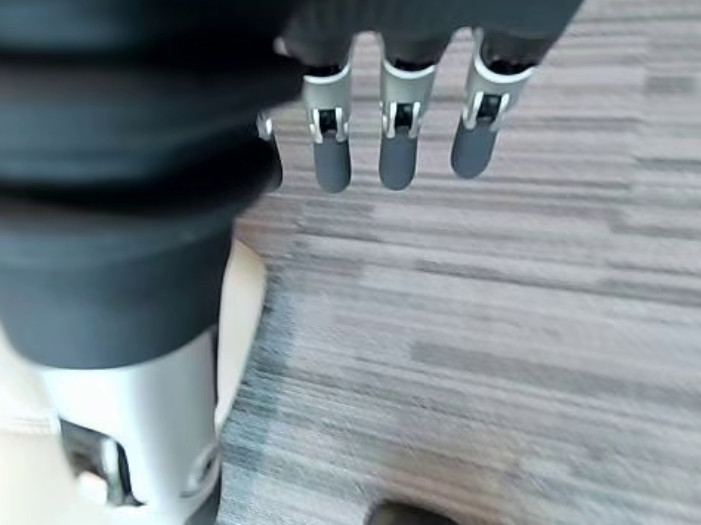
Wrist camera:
Of the two, pixel (286, 413) and pixel (688, 459), the farther is pixel (286, 413).
Pixel (568, 243) has a depth from the camera of fifty-nine centimetres.
In the comparison between pixel (508, 457) and pixel (453, 188), the closer to the camera is pixel (508, 457).
From where the picture was taken, pixel (376, 287) is about sixty-four centimetres away.
The distance from the camera to pixel (215, 308) comes out to six centimetres.
